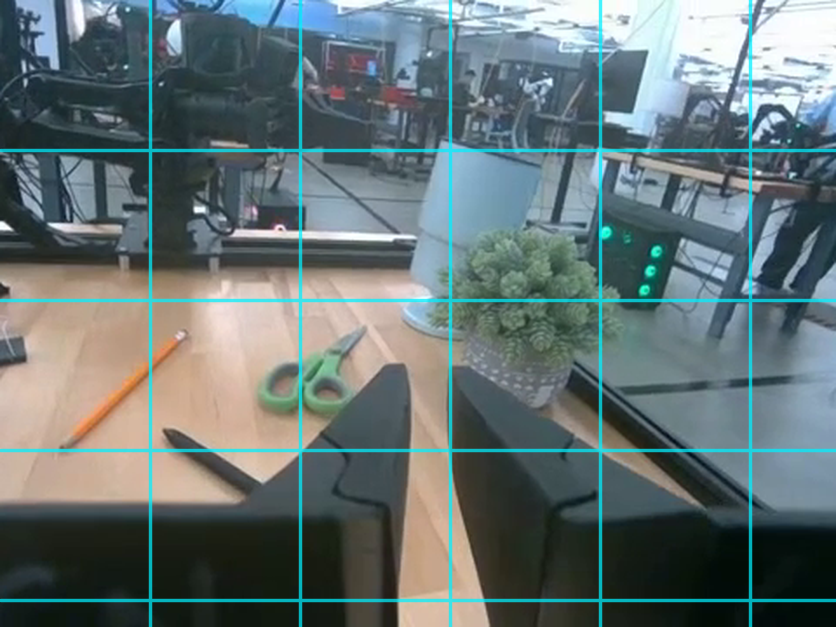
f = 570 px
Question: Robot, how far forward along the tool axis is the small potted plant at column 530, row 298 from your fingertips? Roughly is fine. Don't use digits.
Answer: three hundred nine millimetres

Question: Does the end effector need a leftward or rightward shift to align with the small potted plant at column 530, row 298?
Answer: right

